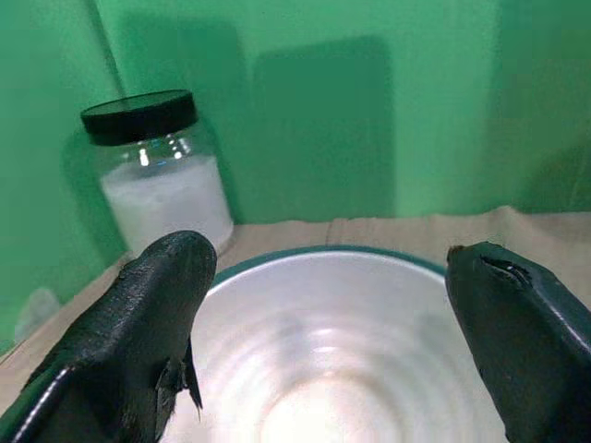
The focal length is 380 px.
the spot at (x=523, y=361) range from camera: 6.9 centimeters
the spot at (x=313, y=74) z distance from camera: 33.9 centimeters
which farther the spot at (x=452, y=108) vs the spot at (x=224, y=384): the spot at (x=452, y=108)
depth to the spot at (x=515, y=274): 7.4 centimeters
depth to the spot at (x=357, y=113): 34.7 centimeters
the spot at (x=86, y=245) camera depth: 34.4 centimeters
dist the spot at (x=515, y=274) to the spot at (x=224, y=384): 16.0 centimeters
